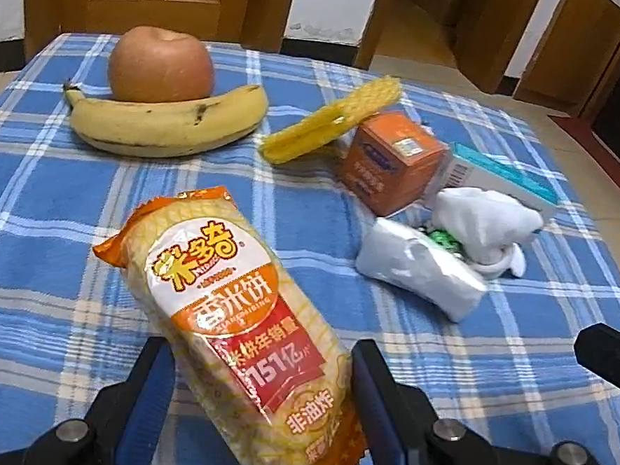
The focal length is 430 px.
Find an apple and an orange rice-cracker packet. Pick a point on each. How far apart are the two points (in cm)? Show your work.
Apple: at (160, 66), depth ≈ 25.5 cm
Orange rice-cracker packet: at (244, 335), depth ≈ 10.7 cm
Difference in the image plane ≈ 14.8 cm
Depth difference = 25.5 − 10.7 = 14.8 cm
Distance = √(difference in the image plane² + depth difference²) = √(14.8² + 14.8²) = 20.9 cm
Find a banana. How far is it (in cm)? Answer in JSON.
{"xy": [167, 122], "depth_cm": 24.7}
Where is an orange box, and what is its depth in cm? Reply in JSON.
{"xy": [388, 164], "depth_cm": 24.6}
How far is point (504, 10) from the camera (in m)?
1.805
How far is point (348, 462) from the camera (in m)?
0.105
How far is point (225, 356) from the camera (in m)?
0.103
